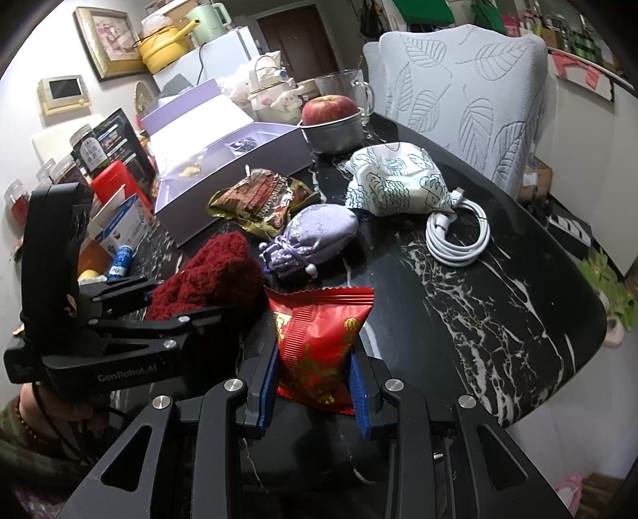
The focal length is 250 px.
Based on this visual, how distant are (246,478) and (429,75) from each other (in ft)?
2.124

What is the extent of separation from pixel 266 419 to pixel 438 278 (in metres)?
0.136

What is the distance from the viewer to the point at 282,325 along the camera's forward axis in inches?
4.29

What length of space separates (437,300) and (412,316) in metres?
0.020

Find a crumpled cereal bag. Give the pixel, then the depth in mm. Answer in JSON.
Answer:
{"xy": [263, 198], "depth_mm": 231}

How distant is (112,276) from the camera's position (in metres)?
0.265

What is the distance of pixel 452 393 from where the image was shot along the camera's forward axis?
0.104m

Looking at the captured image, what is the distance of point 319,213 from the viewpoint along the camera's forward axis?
184 millimetres

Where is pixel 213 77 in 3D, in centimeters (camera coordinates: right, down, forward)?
(-47.0, -91.1, 80.8)

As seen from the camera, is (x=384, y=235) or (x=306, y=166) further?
(x=306, y=166)

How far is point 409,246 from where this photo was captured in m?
0.177

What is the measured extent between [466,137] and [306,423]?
463 mm

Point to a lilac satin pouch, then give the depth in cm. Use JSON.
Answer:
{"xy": [319, 236], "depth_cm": 16.9}

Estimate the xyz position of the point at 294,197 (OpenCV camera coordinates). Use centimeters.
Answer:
(-1.8, -7.1, 22.4)

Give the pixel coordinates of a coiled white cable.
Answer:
[459,236]

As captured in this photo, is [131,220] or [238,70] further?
[238,70]

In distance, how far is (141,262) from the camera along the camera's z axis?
311mm

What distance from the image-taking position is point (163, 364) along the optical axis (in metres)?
0.099

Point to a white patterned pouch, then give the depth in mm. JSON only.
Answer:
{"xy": [399, 180], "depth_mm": 177}

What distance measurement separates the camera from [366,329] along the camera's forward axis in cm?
14.6

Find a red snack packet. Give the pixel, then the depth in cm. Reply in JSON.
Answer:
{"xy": [319, 343], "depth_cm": 9.8}

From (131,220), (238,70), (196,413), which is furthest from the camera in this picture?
(238,70)

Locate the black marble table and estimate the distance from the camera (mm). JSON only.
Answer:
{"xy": [499, 319], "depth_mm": 118}
